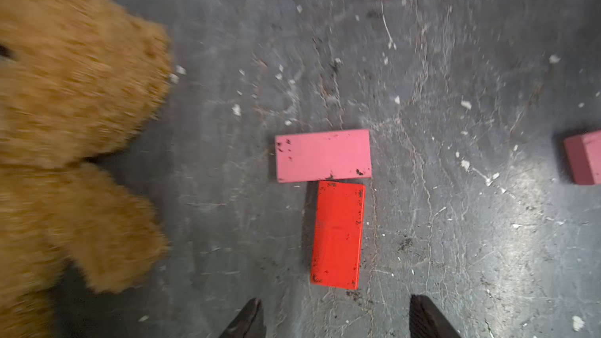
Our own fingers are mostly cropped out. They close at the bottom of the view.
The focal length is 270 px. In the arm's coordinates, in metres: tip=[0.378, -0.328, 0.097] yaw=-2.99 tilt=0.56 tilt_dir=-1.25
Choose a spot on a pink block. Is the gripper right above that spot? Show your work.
Pink block: pixel (322, 155)
Spot straight below the gripper: (350, 266)
Error right in the picture ≈ -0.017 m
Error up in the picture ≈ 0.063 m
Picture right, in the arm's axes = (cos(yaw), sin(yaw)) = (cos(-2.99), sin(-2.99)) = (-0.989, -0.151)
Picture up, in the arm's axes = (-sin(yaw), cos(yaw)) = (0.151, -0.989)
Move = error right × picture right + error up × picture up = -0.017 × (-0.989, -0.151) + 0.063 × (0.151, -0.989) = (0.026, -0.060) m
Goal = tip + move = (0.378, -0.328) + (0.026, -0.060) = (0.404, -0.388) m
Length of the move = √(0.026² + (-0.060)²) = 0.065 m
Lined up (within 0.02 m)? 0.065 ≥ 0.02, so no
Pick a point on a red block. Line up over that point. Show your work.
Red block: pixel (337, 234)
Spot straight below the gripper: (350, 266)
Error right in the picture ≈ -0.008 m
Error up in the picture ≈ 0.018 m
Picture right, in the arm's axes = (cos(yaw), sin(yaw)) = (cos(-2.99), sin(-2.99)) = (-0.989, -0.151)
Picture up, in the arm's axes = (-sin(yaw), cos(yaw)) = (0.151, -0.989)
Move = error right × picture right + error up × picture up = -0.008 × (-0.989, -0.151) + 0.018 × (0.151, -0.989) = (0.011, -0.017) m
Goal = tip + move = (0.378, -0.328) + (0.011, -0.017) = (0.389, -0.345) m
Length of the move = √(0.011² + (-0.017)²) = 0.02025 m
Already lined up (within 0.02 m)? 0.02025 ≥ 0.02, so no
